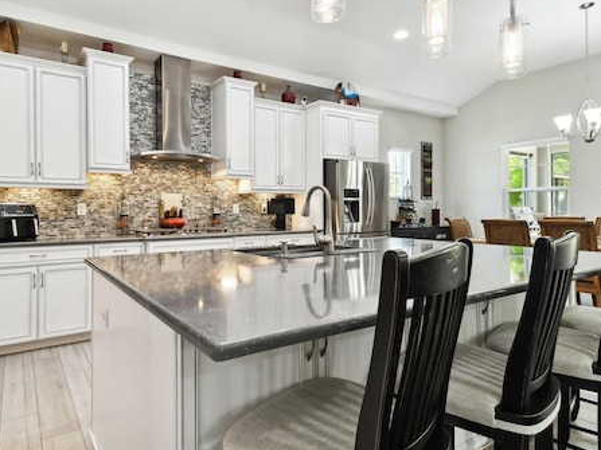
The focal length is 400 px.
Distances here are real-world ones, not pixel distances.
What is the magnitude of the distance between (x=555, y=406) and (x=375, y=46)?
4.87 meters

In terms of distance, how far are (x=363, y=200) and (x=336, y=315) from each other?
4.64 meters

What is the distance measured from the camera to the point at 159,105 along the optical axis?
4.14m

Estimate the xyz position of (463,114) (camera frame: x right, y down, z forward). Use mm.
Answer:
(2792, -1937, 7317)

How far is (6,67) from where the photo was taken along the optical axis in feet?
10.3

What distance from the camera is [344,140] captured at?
5471 millimetres

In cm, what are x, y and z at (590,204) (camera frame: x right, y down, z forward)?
(389, -29, 593)

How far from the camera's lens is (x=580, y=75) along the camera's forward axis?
5985mm

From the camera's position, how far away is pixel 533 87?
6438 millimetres

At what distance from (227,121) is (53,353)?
115 inches

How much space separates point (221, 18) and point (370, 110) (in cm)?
254

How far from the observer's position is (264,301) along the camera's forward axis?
1.01 m

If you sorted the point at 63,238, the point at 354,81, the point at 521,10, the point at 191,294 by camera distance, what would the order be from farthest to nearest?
1. the point at 354,81
2. the point at 521,10
3. the point at 63,238
4. the point at 191,294

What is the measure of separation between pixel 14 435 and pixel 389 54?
18.2ft

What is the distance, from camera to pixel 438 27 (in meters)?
2.22

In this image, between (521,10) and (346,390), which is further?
(521,10)

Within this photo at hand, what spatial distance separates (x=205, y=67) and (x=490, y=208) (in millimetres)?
5098

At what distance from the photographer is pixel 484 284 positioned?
1.32 metres

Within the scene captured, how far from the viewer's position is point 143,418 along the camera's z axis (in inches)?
47.1

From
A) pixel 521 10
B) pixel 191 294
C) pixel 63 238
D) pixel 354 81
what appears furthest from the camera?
pixel 354 81

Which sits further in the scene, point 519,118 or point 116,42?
point 519,118

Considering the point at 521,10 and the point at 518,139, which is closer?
the point at 521,10

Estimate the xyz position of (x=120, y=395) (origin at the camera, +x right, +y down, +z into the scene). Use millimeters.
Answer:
(-670, 631, 1439)
